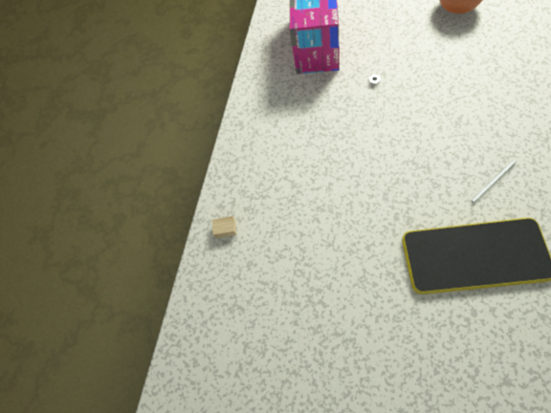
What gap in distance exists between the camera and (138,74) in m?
1.573

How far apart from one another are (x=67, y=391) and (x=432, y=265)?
3.540ft

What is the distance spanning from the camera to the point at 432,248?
0.448m

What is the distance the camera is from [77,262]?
1275 mm

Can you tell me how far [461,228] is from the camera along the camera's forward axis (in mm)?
452

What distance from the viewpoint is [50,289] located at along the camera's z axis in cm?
125.1

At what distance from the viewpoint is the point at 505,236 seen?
1.447ft

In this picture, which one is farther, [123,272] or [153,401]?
[123,272]

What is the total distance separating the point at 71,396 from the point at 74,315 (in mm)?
212

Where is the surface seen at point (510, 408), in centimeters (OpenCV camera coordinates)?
(22.0, 18.9, 38.3)

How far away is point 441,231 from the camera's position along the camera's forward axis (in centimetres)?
45.4

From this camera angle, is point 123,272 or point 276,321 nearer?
point 276,321

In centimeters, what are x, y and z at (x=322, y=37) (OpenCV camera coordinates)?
(6.2, -21.9, 52.7)

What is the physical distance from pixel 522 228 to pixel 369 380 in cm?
23.3

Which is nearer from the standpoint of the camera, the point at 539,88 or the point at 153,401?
the point at 153,401

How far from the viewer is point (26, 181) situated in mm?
1436

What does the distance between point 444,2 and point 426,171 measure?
0.861 ft
